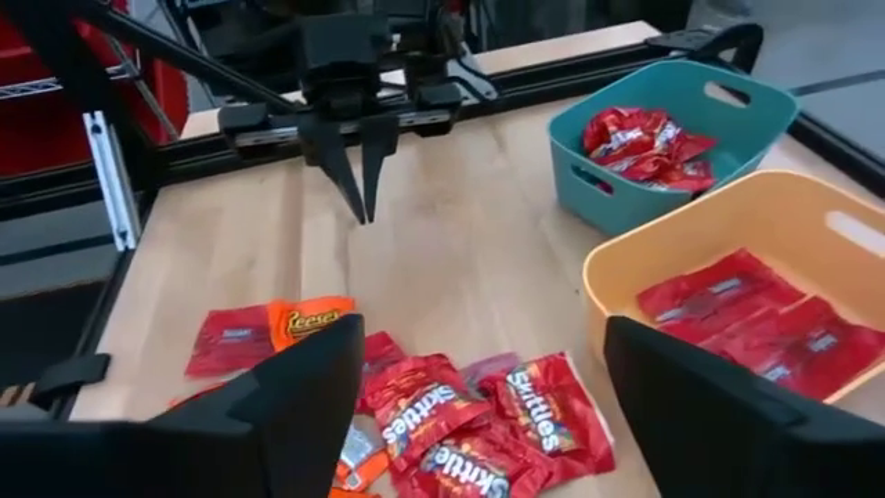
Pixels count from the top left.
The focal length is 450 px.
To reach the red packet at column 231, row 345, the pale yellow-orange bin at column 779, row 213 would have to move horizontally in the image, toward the left.
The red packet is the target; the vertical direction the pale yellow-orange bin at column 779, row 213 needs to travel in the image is down.
